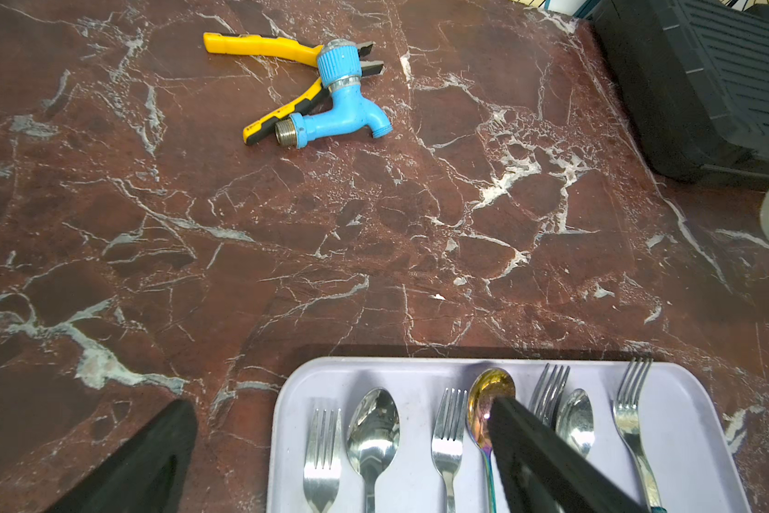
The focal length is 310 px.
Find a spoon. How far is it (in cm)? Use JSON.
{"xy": [375, 427], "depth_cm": 20.1}
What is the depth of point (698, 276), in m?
0.345
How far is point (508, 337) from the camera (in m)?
0.269
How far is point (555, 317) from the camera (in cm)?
28.6
